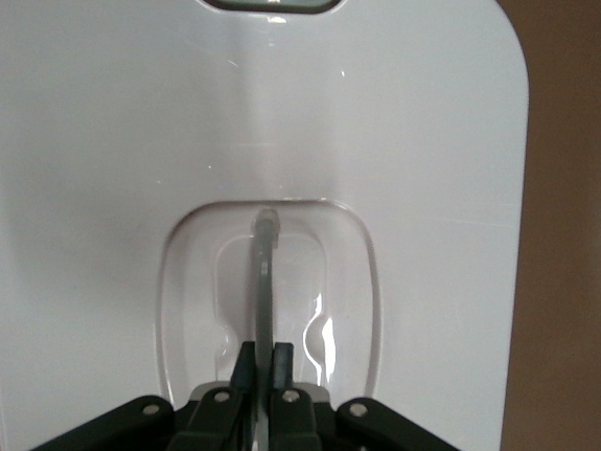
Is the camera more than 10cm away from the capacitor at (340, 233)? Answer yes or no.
Not visible.
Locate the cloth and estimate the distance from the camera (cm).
No cloth in this image.
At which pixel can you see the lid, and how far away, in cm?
(112, 181), 19.4cm
